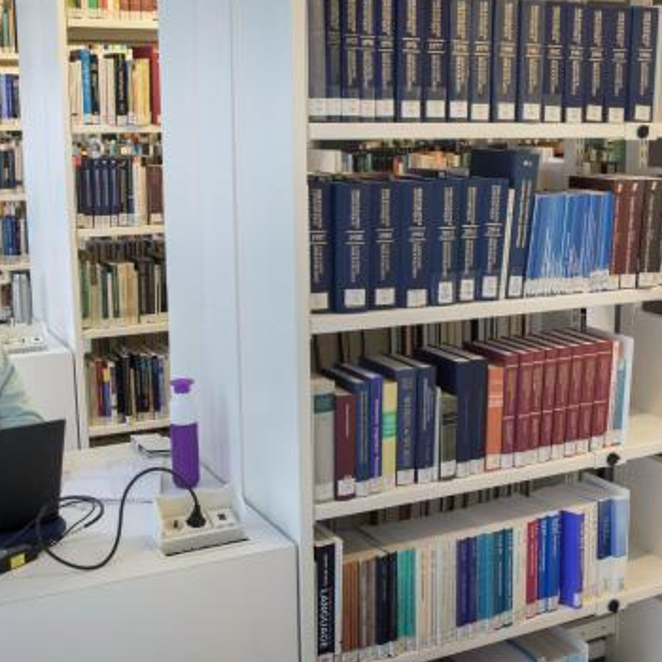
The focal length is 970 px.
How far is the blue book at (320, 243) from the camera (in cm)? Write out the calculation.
Edge pixels: (320, 177), (320, 311)
Real size ≈ 30.2 cm
Size in the image = 311 - 177 = 134 px
Depth = focal length × real size / size in the image = 970 × 30.2 / 134 = 218.6 cm
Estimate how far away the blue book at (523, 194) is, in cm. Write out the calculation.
Edge pixels: (518, 147), (507, 296)
Real size ≈ 37.4 cm
Size in the image = √((518 - 507)² + (296 - 147)²) = 149 px
Depth = focal length × real size / size in the image = 970 × 37.4 / 149 = 243.5 cm
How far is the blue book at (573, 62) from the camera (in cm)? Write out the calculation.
Edge pixels: (573, 2), (573, 123)
Real size ≈ 30.6 cm
Size in the image = 123 - 2 = 121 px
Depth = focal length × real size / size in the image = 970 × 30.6 / 121 = 245.3 cm
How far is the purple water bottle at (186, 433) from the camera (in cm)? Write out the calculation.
Edge pixels: (182, 377), (186, 489)
Real size ≈ 28.7 cm
Size in the image = √((186 - 182)² + (489 - 377)²) = 112 px
Depth = focal length × real size / size in the image = 970 × 28.7 / 112 = 248.6 cm
